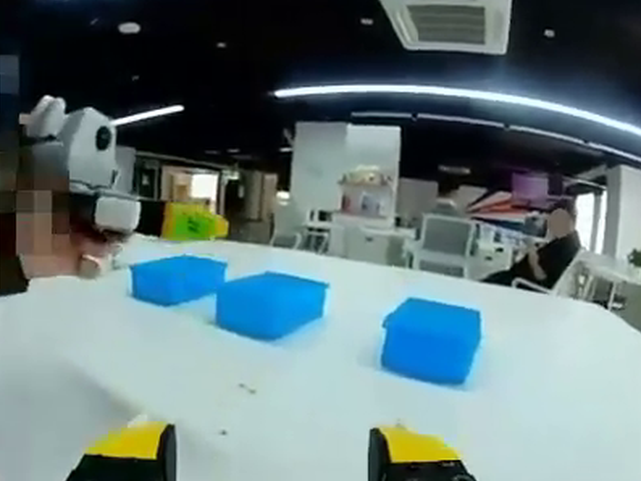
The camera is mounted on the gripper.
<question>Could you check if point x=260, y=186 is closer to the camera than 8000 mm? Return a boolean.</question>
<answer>True</answer>
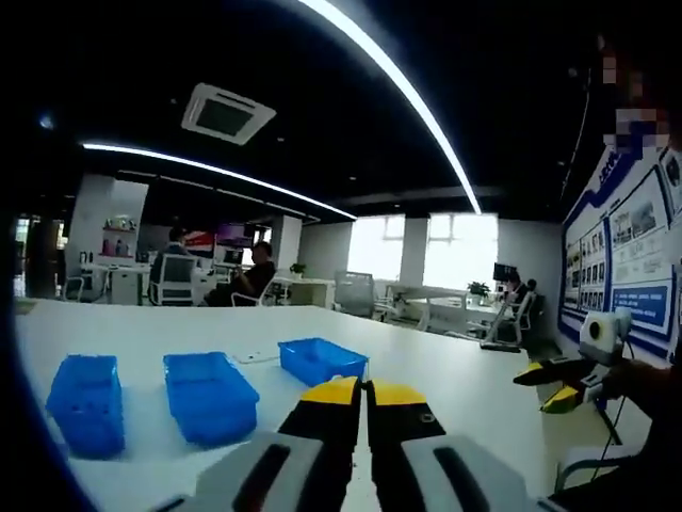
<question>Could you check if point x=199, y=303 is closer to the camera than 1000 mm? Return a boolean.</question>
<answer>False</answer>
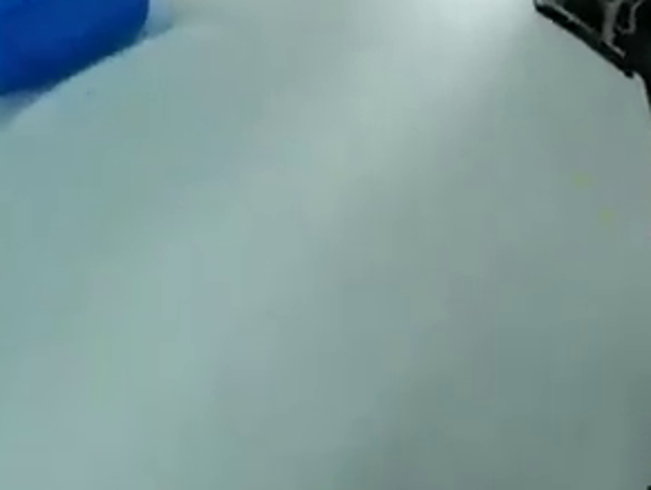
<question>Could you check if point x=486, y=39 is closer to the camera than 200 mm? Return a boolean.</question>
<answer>False</answer>
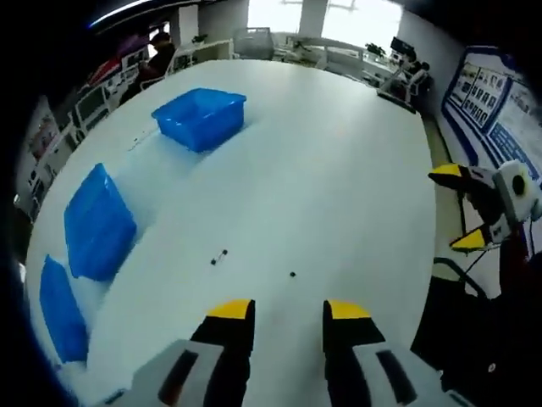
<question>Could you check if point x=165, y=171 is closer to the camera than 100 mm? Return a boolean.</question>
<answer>False</answer>
